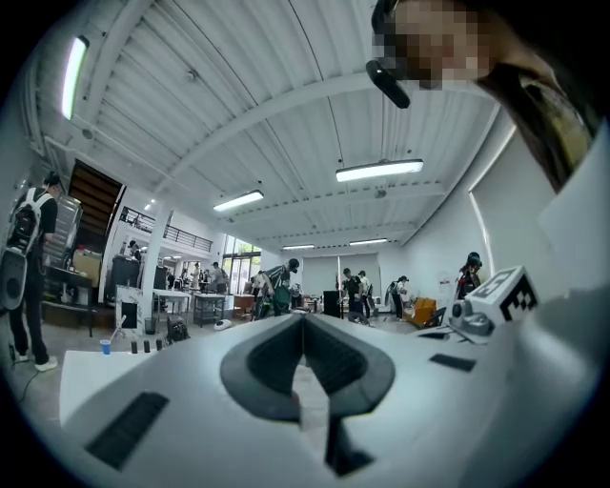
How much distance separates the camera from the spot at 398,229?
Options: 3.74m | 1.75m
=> 3.74m
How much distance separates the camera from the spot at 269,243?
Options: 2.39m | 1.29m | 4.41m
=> 4.41m
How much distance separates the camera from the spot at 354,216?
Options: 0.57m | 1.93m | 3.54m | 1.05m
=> 3.54m
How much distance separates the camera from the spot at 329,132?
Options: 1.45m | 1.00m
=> 1.45m
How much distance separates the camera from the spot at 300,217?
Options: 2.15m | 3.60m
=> 3.60m
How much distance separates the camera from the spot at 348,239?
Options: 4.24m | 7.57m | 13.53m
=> 4.24m
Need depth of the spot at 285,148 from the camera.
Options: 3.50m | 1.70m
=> 1.70m
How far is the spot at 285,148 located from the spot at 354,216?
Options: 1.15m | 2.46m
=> 2.46m
